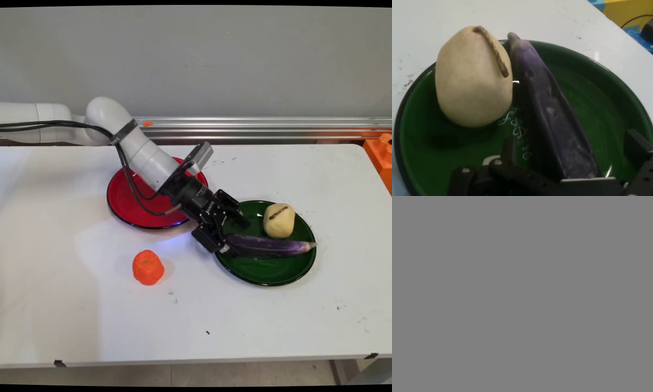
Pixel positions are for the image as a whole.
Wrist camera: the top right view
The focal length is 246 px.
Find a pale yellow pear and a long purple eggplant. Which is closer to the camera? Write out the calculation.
Pale yellow pear: at (474, 77), depth ≈ 18.6 cm
Long purple eggplant: at (555, 114), depth ≈ 21.2 cm
Depths: 18.6 < 21.2
Closer to the camera: pale yellow pear
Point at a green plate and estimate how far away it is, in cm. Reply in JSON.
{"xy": [604, 94], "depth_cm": 26.8}
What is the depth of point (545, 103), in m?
0.219
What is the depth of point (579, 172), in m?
0.176
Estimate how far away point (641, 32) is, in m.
0.808
